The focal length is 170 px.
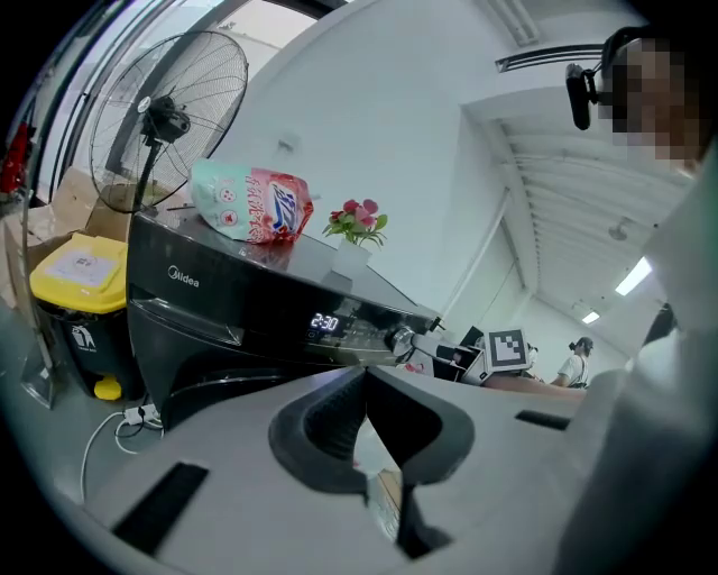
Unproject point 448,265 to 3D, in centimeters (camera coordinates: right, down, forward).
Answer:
(84.4, -18.3, 153.6)

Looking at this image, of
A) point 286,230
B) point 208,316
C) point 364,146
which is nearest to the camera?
point 208,316

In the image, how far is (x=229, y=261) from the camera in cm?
16.8

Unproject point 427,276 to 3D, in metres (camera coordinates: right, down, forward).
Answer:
(0.602, -0.068, 1.470)

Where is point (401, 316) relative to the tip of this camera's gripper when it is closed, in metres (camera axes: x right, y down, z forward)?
(0.070, 0.009, 0.216)

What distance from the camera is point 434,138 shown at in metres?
0.94

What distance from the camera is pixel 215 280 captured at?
16.8 centimetres

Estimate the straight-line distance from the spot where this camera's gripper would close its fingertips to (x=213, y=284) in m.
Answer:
0.20

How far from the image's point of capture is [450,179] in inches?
44.49

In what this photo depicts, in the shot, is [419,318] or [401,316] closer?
[401,316]

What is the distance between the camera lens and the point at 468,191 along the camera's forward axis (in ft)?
4.13

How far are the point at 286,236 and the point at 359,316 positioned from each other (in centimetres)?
22.7

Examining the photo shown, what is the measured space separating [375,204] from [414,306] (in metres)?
0.27

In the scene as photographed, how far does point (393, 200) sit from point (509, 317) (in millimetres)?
4987

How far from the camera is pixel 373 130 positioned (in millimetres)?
790

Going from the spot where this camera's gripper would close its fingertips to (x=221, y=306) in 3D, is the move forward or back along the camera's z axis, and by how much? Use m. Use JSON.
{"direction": "forward", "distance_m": 0.070}

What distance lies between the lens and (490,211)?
1.52m

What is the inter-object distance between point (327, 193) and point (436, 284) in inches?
50.10

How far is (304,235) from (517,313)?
5622 millimetres

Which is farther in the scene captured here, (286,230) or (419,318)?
(419,318)

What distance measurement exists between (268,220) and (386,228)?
0.96 m

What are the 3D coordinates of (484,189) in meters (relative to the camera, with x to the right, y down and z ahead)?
(1.220, -0.948, 1.336)

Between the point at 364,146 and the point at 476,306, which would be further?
the point at 476,306

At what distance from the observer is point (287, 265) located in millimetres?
232

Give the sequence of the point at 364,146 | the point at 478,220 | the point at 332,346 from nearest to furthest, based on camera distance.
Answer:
the point at 332,346 < the point at 364,146 < the point at 478,220

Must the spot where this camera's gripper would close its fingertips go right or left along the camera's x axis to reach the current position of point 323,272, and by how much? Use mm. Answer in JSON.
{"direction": "left", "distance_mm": 75}

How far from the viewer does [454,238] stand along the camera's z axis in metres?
1.42
